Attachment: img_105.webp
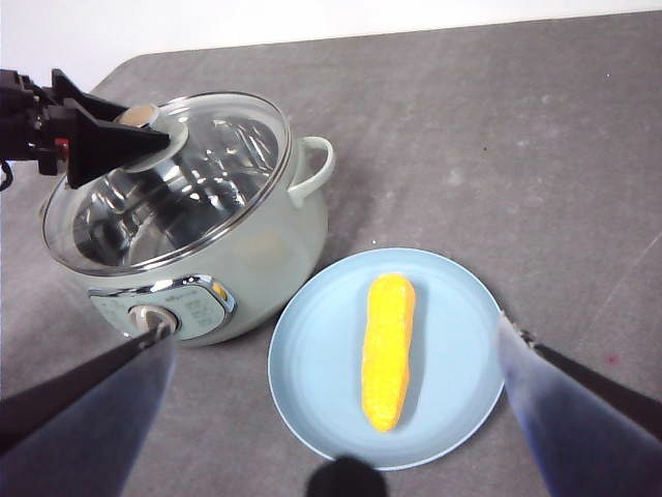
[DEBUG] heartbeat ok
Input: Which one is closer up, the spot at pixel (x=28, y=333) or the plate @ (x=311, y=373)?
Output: Looks like the plate @ (x=311, y=373).
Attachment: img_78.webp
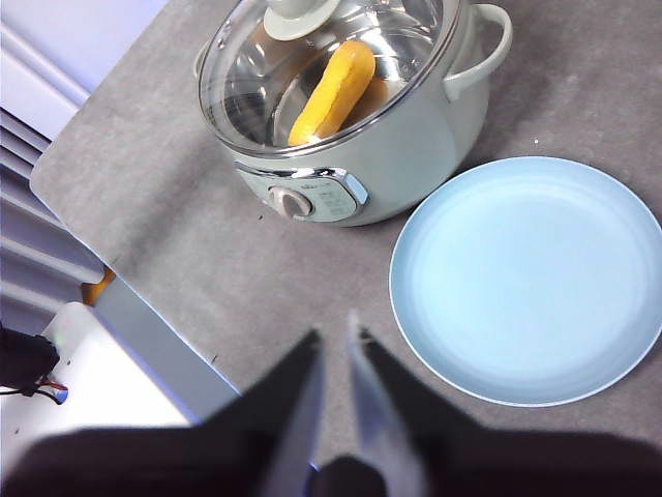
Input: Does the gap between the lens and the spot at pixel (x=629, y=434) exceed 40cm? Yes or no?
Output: No
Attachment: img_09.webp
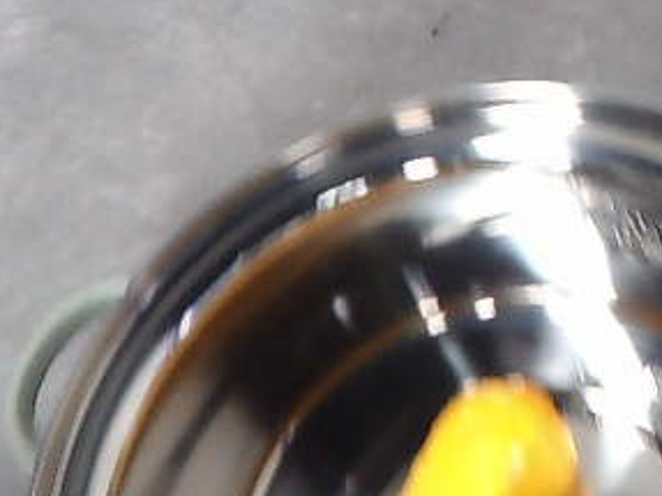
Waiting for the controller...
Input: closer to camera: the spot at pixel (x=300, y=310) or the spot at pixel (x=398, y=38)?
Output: I'd say the spot at pixel (x=300, y=310).
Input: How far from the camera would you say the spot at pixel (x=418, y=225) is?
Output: About 32.9cm.
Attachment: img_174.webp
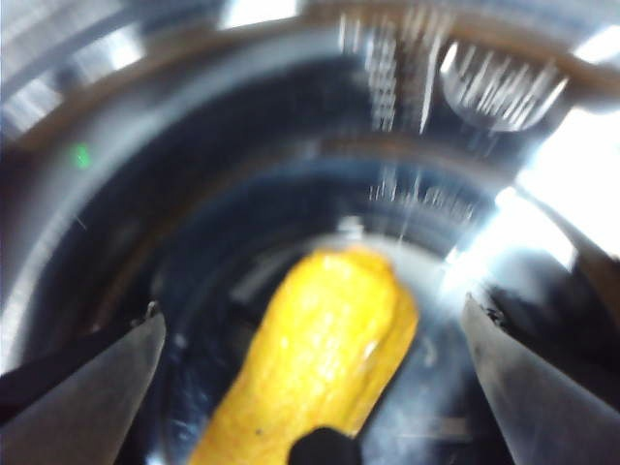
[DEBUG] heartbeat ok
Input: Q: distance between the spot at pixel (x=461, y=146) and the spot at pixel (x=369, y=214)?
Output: They're about 4.4cm apart.
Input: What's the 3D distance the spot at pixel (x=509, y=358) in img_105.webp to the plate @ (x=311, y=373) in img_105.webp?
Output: About 30.2cm.
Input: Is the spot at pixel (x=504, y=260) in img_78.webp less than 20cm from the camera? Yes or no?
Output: No
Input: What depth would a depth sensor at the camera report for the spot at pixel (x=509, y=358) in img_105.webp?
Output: Maybe 12.4cm.
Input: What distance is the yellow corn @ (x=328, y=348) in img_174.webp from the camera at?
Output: It's 11.3cm away.
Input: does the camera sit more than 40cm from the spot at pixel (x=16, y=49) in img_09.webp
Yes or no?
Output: Yes
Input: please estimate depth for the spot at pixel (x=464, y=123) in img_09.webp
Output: About 30.8cm from the camera.
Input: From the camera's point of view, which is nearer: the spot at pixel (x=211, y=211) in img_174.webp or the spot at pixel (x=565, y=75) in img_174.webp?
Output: The spot at pixel (x=565, y=75) in img_174.webp, it seems.
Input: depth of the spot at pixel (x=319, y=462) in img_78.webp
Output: About 37.9cm.
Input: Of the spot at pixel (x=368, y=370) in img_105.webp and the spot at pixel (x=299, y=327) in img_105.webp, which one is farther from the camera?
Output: That would be the spot at pixel (x=299, y=327) in img_105.webp.
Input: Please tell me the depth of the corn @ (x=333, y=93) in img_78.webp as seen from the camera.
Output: The depth is 43.0cm.
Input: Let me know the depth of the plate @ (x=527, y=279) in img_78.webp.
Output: The plate @ (x=527, y=279) in img_78.webp sits about 36.7cm away.
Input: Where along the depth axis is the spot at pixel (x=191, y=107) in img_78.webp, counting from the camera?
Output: I'd estimate 65.8cm.
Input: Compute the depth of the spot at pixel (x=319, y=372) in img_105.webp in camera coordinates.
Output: About 40.7cm.
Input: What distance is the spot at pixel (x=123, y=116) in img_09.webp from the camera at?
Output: 58.7cm or so.
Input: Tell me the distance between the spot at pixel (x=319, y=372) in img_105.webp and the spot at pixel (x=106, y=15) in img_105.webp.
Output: approx 91.1cm
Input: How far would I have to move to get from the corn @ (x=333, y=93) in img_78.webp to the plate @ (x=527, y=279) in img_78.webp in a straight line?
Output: About 23.6cm apart.
